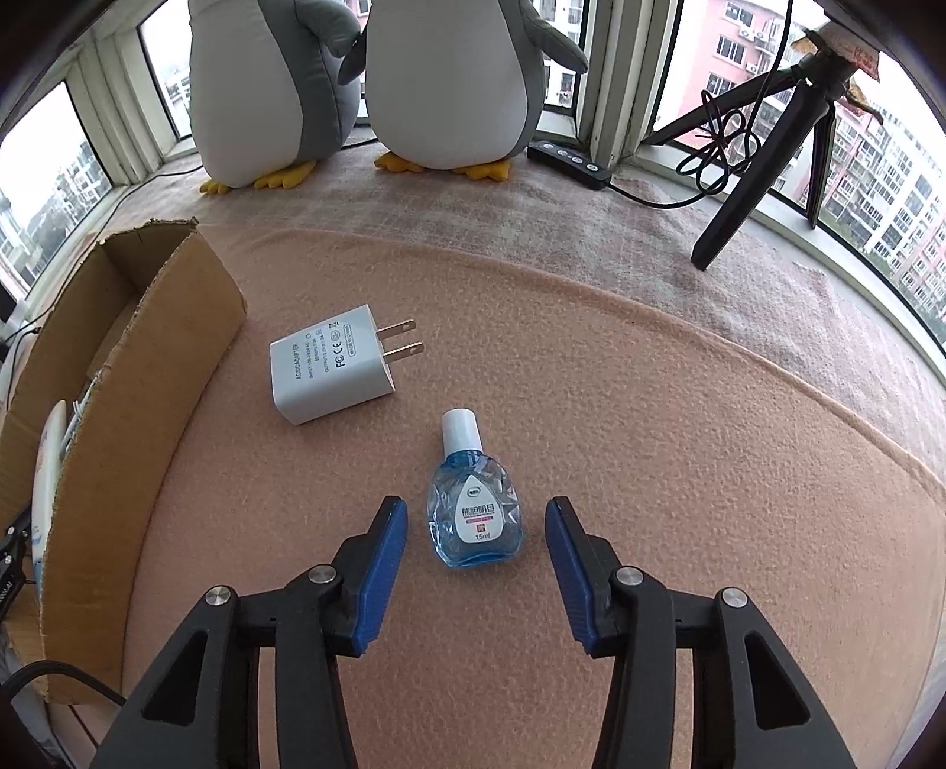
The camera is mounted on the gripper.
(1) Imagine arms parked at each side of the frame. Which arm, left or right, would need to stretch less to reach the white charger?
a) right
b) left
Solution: b)
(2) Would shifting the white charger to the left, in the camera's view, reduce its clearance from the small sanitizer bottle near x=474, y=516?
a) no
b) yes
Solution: a)
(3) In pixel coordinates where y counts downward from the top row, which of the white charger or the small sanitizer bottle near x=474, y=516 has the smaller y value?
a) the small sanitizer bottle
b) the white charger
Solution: b)
